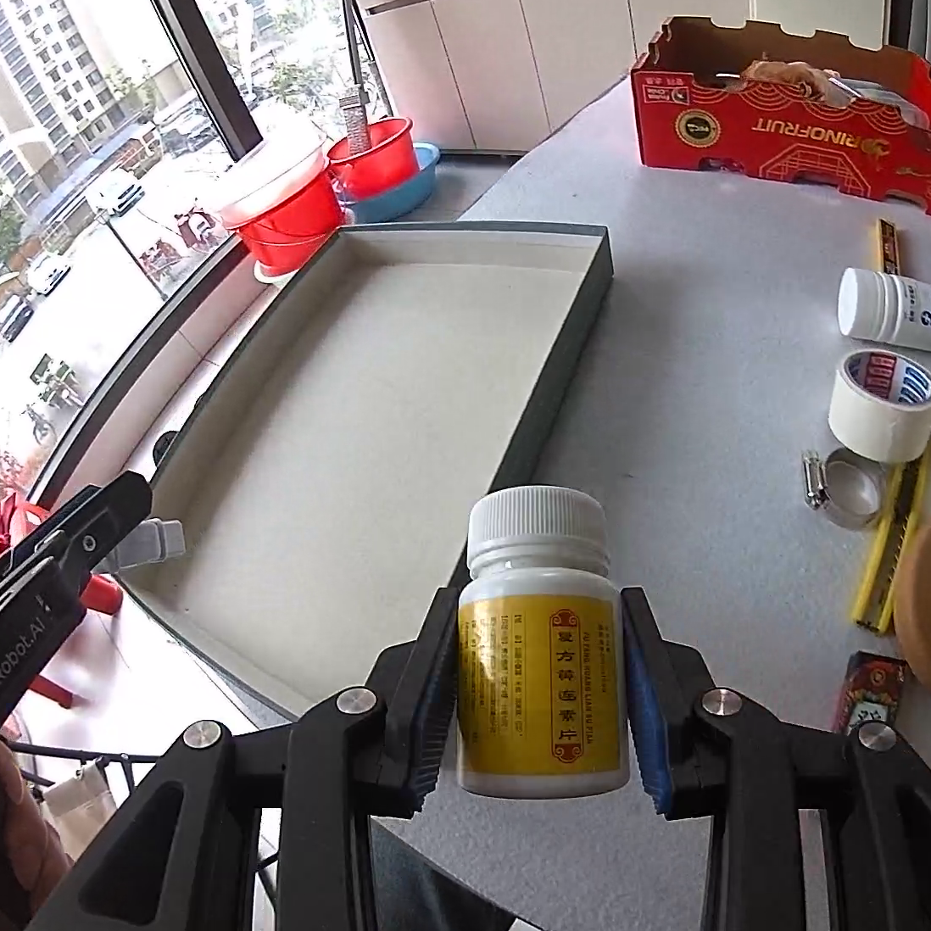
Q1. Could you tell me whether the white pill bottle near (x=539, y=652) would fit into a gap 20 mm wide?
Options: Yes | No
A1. No

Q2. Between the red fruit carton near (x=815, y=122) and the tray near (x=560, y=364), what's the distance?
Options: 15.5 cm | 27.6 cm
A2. 27.6 cm

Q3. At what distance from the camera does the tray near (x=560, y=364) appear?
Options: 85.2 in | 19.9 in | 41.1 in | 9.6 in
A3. 9.6 in

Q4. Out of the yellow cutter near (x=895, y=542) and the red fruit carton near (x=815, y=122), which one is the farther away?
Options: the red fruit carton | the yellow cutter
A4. the red fruit carton

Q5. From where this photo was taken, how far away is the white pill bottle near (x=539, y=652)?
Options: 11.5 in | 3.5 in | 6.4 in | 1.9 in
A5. 3.5 in

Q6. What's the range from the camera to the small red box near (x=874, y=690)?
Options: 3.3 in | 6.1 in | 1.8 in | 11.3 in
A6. 6.1 in

